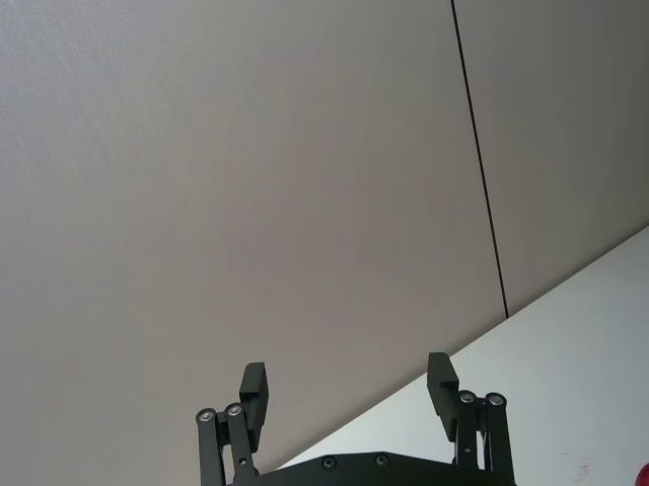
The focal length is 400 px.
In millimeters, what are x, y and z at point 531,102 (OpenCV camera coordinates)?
(262, -171, 504)

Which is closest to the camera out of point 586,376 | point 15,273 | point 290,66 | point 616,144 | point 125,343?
point 15,273

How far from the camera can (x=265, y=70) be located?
35.6 cm

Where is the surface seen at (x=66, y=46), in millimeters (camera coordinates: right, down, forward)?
(-191, -141, 291)

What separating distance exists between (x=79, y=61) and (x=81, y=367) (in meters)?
0.238

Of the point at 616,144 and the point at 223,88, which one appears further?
the point at 616,144

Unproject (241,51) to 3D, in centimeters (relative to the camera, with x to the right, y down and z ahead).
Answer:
(-7.3, -16.2, 34.5)

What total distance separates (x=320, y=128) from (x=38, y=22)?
0.230 m

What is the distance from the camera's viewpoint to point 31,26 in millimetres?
281

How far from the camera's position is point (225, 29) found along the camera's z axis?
0.337 meters

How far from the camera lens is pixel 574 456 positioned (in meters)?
0.333

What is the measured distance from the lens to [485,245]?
502mm

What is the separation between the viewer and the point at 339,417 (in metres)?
0.430

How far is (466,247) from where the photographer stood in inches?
19.24

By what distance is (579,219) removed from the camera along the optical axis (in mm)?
580

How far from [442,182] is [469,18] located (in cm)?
18.5

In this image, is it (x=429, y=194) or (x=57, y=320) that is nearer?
(x=57, y=320)

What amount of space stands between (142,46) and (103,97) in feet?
0.168

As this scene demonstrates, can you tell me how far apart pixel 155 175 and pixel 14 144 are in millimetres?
96

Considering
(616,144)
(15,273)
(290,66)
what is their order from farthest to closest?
1. (616,144)
2. (290,66)
3. (15,273)

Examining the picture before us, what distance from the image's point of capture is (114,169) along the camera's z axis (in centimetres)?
31.5

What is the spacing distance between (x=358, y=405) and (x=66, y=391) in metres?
0.281

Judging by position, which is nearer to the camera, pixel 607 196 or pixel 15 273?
pixel 15 273
